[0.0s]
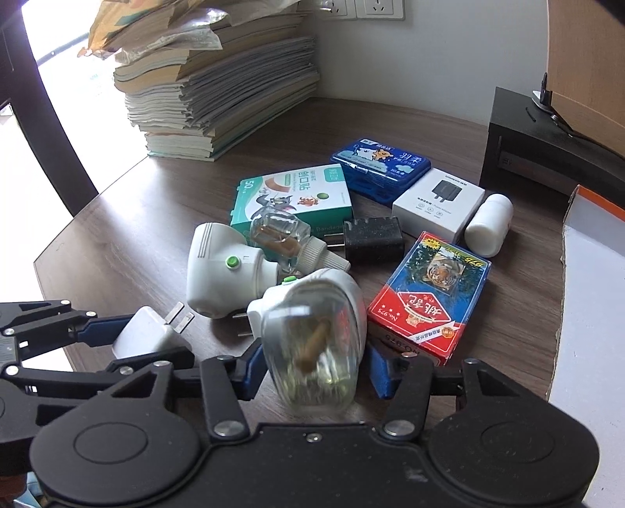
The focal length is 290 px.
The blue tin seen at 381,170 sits 10 in from the camera.
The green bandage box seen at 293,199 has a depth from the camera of 9 in.
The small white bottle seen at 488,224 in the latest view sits 7 in from the camera.
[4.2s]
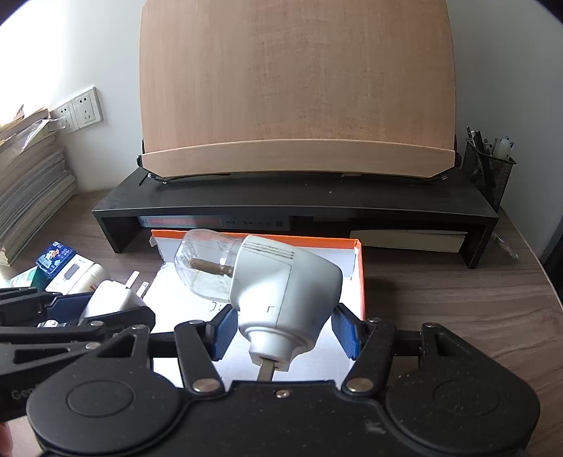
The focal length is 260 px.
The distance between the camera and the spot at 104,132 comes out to 17 in.
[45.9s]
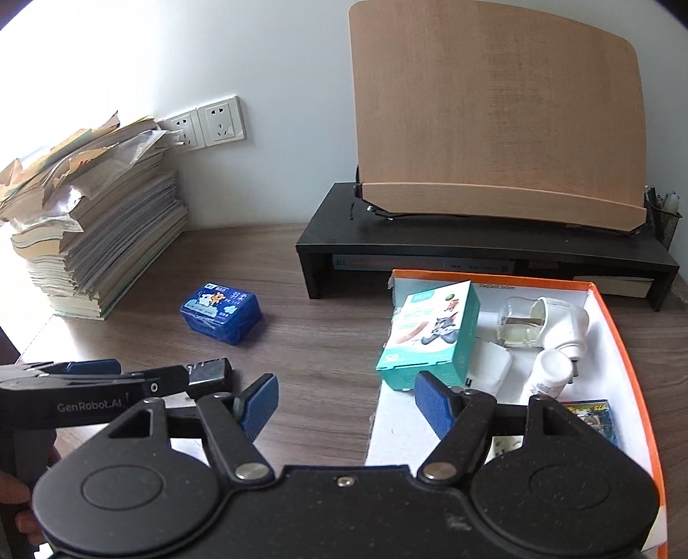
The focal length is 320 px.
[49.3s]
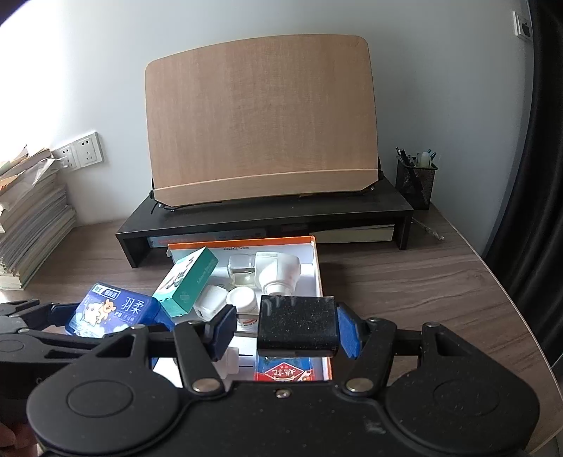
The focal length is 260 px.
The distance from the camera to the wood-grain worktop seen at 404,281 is 14 in.
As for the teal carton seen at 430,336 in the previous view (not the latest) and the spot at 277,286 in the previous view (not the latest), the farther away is the spot at 277,286 in the previous view (not the latest).
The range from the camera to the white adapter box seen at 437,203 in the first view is 8 in.
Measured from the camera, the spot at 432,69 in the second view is 8 in away.
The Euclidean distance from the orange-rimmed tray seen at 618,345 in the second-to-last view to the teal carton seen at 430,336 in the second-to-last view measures 7 in.
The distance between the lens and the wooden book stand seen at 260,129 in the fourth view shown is 15 in.
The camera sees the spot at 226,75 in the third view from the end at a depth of 10 in.
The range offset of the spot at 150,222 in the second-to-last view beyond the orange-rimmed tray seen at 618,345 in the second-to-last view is 11 in.
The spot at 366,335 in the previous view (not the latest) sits 13 in from the camera.
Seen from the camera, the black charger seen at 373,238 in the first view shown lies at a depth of 8 in.
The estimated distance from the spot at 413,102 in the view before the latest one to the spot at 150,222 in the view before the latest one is 19 in.
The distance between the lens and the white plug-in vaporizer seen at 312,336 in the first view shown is 4 in.
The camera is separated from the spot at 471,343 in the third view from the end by 7 in.
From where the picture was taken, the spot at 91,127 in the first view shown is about 17 in away.
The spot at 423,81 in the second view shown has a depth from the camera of 8 in.
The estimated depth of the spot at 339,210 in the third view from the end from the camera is 9 in.
